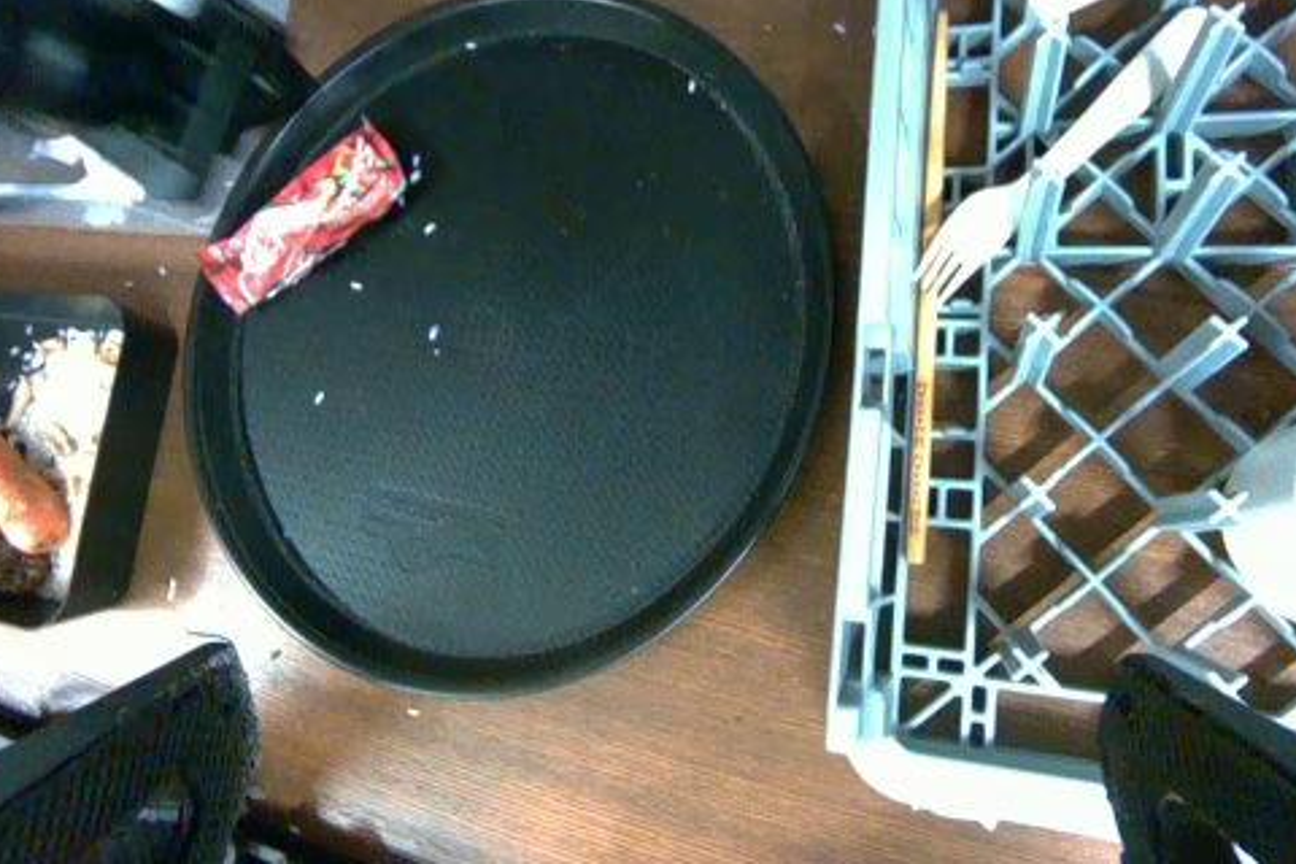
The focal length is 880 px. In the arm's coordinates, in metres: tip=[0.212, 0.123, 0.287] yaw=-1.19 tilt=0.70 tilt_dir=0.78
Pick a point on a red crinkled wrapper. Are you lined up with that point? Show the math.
Red crinkled wrapper: pixel (344, 190)
Spot straight below the gripper: (858, 609)
Offset right in the image ≈ -0.272 m
Offset up in the image ≈ 0.210 m
Image right, in the arm's axes = (cos(yaw), sin(yaw)) = (cos(-1.19), sin(-1.19)) = (0.372, -0.928)
Image up, in the arm's axes = (-sin(yaw), cos(yaw)) = (0.928, 0.372)
Move = offset right · image right + offset up · image up = -0.272 · (0.372, -0.928) + 0.210 · (0.928, 0.372) = (0.094, 0.331) m
New position = tip + move = (0.212, 0.123) + (0.094, 0.331) = (0.306, 0.454) m
Distance to move = √(0.094² + 0.331²) = 0.344 m
Lined up (within 0.02 m)? 0.344 ≥ 0.02, so no
